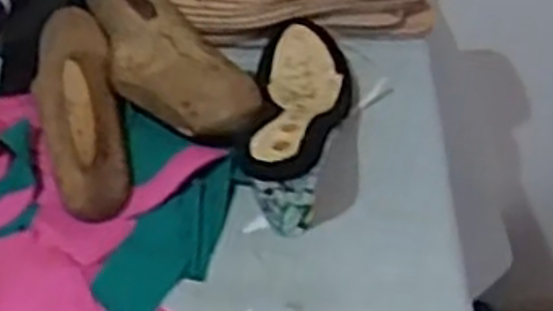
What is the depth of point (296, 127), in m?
0.775
